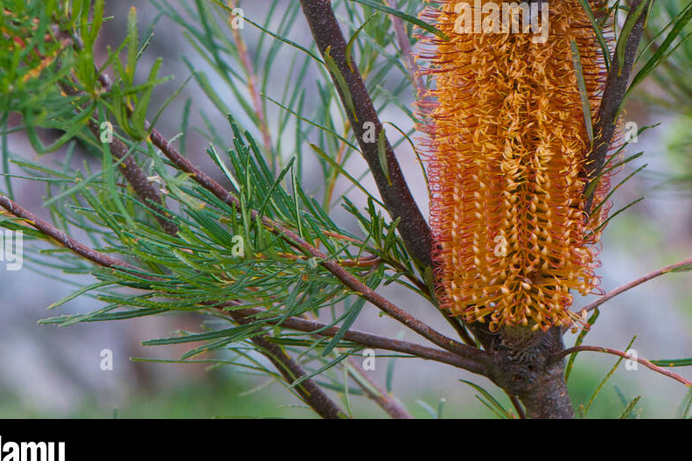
the thin twig at pixel [368, 340] width (real) (cm): 0.5
